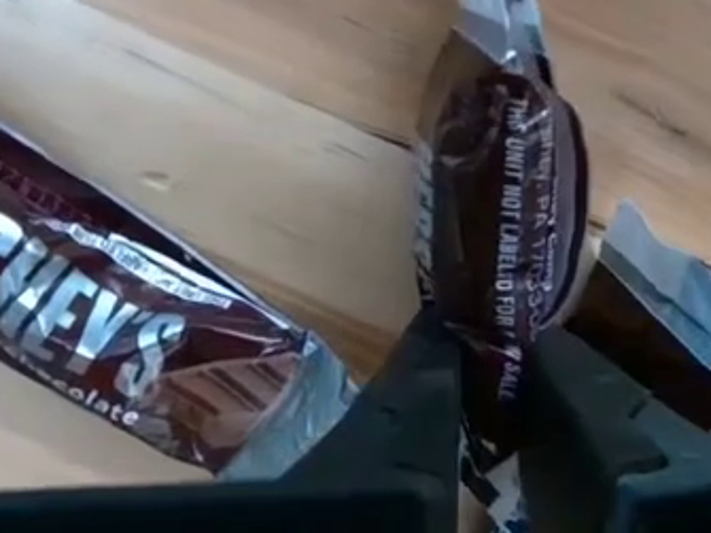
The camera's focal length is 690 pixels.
Query: What is the vertical displacement of the dark brown wrapped chocolate bar at 497,204 from the gripper axis in the gripper's frame? Use centimetres. Roughly is fine.
Result: Up 3 centimetres.
